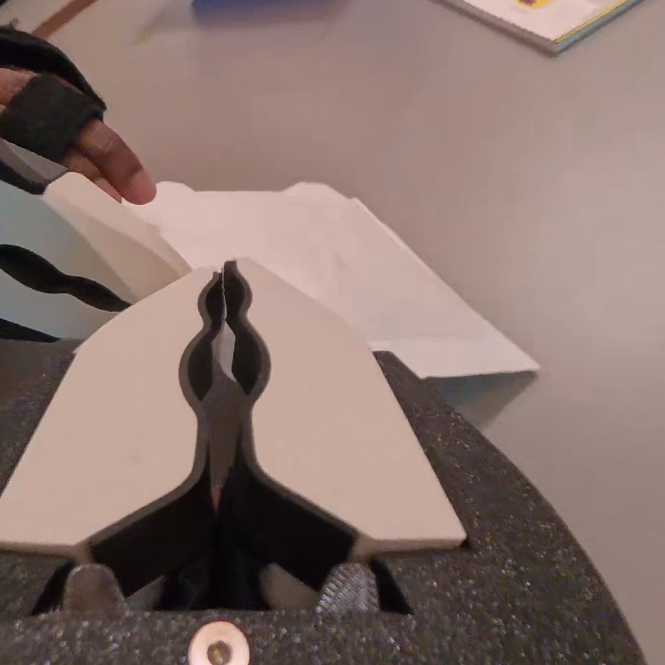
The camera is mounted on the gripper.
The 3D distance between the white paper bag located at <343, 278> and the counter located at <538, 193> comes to 9 cm.
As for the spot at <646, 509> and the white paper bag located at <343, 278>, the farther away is the white paper bag located at <343, 278>.
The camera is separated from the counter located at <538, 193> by 24 cm.
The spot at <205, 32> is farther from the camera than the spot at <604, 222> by 19 cm.
